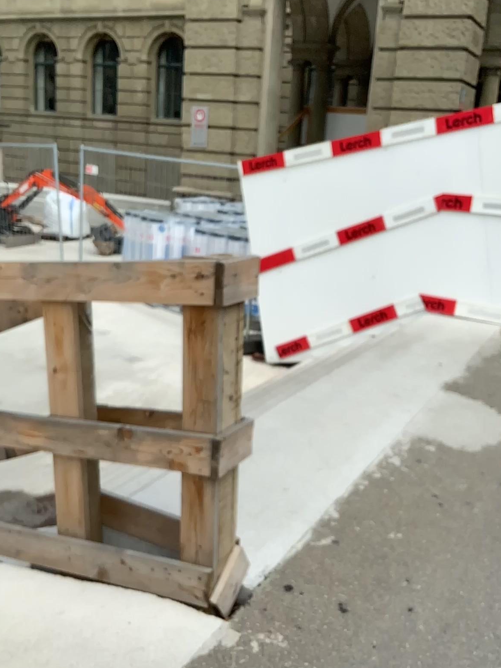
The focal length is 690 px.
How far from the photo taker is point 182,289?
6.39 ft

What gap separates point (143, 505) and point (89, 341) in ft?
2.03

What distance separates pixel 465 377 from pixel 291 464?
190 cm

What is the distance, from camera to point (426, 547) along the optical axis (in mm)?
2592

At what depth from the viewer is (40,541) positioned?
245 centimetres

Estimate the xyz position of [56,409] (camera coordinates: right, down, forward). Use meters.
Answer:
(-0.65, 0.25, 2.34)

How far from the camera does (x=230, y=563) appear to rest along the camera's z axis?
7.24 feet

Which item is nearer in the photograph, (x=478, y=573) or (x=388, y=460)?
(x=478, y=573)

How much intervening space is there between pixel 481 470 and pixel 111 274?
6.94ft

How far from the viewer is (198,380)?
204 centimetres

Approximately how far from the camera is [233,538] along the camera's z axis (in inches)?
87.8

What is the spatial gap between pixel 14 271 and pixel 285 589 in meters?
1.37

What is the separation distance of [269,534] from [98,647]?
805mm

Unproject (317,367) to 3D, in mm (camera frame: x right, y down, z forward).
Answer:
(445, 222, 4591)

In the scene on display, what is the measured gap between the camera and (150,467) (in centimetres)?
223

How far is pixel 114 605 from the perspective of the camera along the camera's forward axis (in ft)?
7.19

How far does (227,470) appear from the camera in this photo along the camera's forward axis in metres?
2.09

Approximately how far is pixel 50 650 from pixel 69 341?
93 centimetres

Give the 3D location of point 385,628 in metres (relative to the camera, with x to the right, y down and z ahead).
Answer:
(0.42, 0.92, 2.14)
